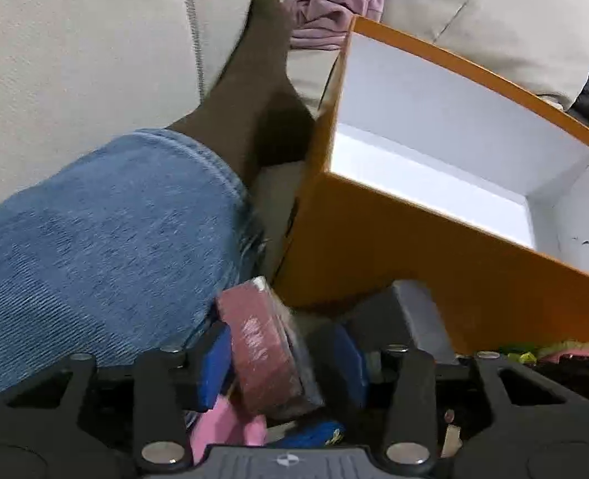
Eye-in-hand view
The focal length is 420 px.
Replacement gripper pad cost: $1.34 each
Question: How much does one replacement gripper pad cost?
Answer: $1.34

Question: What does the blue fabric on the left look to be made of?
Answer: Denim

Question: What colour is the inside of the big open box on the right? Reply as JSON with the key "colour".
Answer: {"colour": "white"}

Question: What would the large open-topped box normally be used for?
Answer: It's normally used for holding or storing things.

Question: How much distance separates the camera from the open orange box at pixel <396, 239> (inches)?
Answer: Depth: 8.0 inches.

